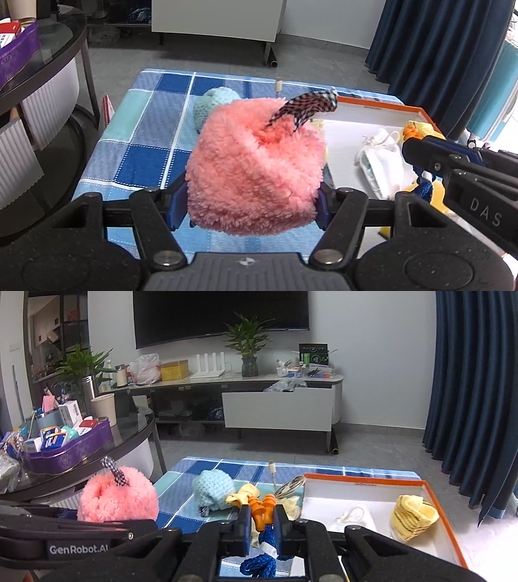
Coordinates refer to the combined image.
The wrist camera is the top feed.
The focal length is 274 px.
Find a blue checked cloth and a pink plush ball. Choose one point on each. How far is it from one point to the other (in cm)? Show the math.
Blue checked cloth: pixel (148, 121), depth ≈ 35.7 cm
Pink plush ball: pixel (255, 168), depth ≈ 11.5 cm
Gap across the image ≈ 14.4 cm
Depth gap = 35.7 - 11.5 = 24.2 cm
Distance = sqrt(gap across the image^2 + depth gap^2) = sqrt(14.4^2 + 24.2^2) = 28.2 cm
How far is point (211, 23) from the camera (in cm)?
112.9
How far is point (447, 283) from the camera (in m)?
0.042
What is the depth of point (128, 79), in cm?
110.3
